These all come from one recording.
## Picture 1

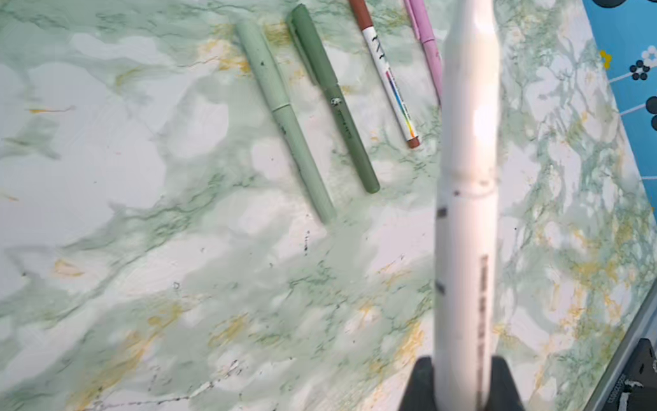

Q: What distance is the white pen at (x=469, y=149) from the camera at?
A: It's about 5.9 centimetres away.
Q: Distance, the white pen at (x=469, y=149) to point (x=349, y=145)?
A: approx 26.5 centimetres
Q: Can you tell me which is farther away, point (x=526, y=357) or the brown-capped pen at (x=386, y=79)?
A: Point (x=526, y=357), I'd say.
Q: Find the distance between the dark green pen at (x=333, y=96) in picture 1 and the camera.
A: Its depth is about 31.5 centimetres.
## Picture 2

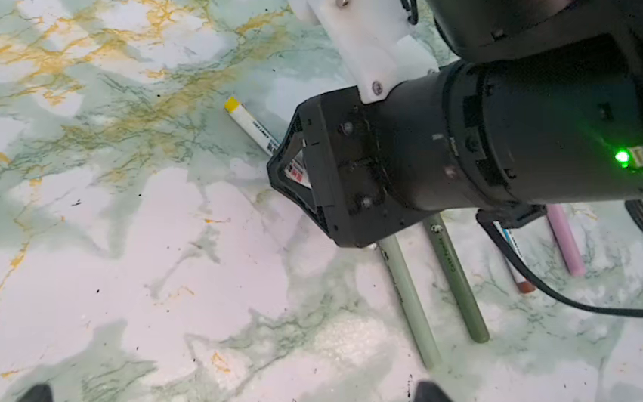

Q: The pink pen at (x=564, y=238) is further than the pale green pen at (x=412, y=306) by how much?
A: Depth difference is 8.2 centimetres.
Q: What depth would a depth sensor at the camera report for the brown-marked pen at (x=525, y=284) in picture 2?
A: Roughly 39.1 centimetres.
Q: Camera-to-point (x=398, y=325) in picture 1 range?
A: Looks like 33.3 centimetres.
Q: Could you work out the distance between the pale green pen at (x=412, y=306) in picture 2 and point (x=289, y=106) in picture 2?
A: Approximately 14.1 centimetres.
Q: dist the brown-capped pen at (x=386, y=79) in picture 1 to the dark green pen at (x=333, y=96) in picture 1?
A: Roughly 5.4 centimetres in a straight line.
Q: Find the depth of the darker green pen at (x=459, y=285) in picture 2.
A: 36.1 centimetres.
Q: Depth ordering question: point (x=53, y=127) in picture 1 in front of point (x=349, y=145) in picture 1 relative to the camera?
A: Yes.
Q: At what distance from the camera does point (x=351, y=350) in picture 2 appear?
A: Close to 32.1 centimetres.
